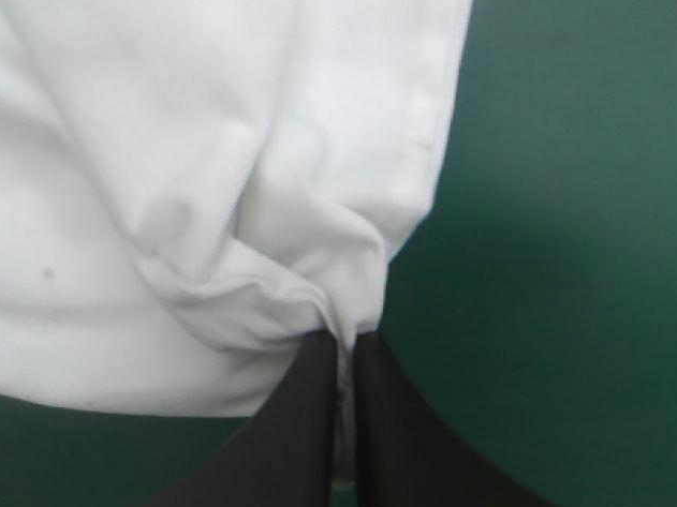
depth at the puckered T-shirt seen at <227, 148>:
12.7 cm
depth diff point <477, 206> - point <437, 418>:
4.9 cm
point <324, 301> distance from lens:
12.5 cm
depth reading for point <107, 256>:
14.2 cm
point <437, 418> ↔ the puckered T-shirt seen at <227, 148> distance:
7.8 cm
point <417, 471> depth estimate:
7.0 cm
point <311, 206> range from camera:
12.5 cm
